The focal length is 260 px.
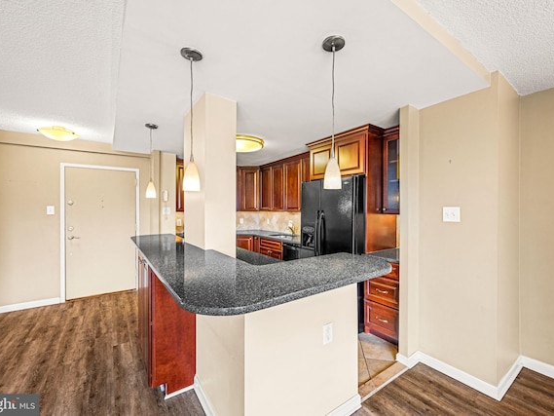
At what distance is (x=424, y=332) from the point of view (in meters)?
2.20

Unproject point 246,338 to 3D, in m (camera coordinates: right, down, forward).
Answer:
(-0.14, 0.61, 1.23)

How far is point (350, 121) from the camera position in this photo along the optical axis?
8.28 feet

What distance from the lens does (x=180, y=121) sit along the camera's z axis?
2.54 metres

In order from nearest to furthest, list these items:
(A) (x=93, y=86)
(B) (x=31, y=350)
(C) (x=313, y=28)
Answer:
(C) (x=313, y=28)
(A) (x=93, y=86)
(B) (x=31, y=350)

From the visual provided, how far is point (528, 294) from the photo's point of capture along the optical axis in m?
2.10

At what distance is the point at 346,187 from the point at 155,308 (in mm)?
2005

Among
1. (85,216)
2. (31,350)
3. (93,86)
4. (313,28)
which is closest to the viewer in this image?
(313,28)

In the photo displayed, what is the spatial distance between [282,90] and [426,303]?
81.6 inches

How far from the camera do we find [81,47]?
1603 mm

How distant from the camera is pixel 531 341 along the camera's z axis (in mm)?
2089

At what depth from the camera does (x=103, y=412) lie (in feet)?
5.72

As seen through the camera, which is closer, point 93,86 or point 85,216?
point 93,86

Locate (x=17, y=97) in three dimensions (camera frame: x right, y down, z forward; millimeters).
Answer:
(-2250, -954, 2333)

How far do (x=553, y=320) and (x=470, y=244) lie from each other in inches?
36.6

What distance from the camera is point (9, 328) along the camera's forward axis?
295cm

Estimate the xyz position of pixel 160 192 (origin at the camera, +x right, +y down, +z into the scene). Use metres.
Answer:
(-1.75, -0.23, 3.99)

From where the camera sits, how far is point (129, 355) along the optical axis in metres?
2.42

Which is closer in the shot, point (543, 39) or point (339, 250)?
point (543, 39)

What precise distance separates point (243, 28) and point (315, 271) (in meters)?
1.21

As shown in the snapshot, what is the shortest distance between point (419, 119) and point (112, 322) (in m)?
3.86

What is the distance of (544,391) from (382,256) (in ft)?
4.63

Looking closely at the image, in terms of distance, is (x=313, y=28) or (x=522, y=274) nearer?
(x=313, y=28)
